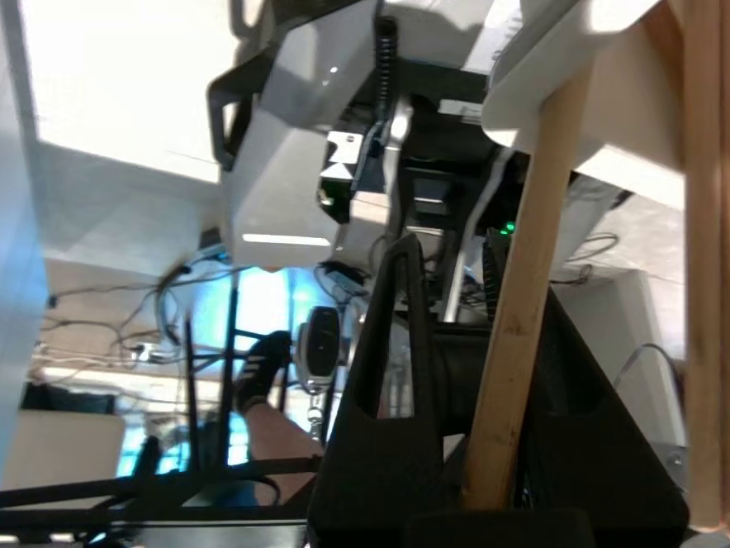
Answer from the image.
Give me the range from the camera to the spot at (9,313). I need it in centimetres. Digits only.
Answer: 109
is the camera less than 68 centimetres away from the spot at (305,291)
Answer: no
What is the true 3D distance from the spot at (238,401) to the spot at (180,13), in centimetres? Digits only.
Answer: 116
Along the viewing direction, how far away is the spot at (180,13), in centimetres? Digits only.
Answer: 76
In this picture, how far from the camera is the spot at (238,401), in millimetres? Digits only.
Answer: 1636
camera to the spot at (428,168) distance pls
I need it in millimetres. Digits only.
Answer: 721
